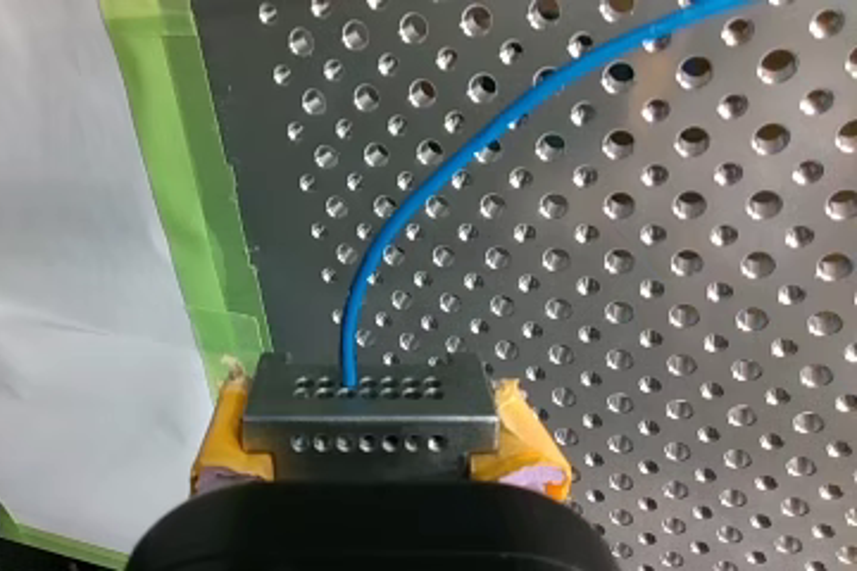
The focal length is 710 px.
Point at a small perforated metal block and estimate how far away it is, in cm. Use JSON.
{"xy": [396, 429], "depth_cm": 10.5}
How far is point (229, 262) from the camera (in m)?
0.309
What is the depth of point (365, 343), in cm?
30.4
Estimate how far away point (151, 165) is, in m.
0.297
